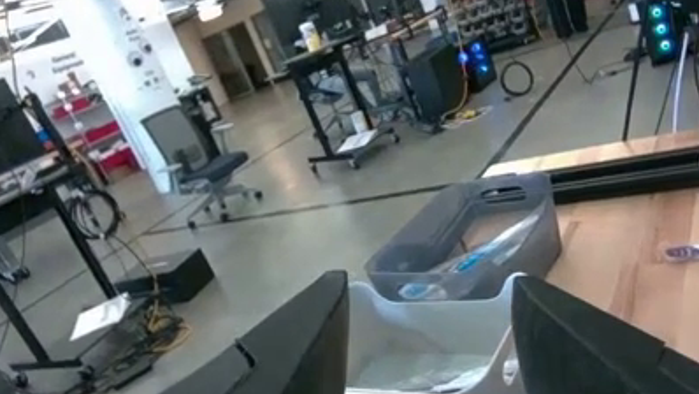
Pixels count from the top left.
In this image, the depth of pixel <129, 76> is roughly 5.25 m.
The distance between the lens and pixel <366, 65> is 4.82 m.
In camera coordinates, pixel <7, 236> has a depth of 3.14 m.
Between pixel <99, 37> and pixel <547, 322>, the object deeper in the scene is pixel <99, 37>.
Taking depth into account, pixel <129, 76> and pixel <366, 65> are 2.18 m apart.
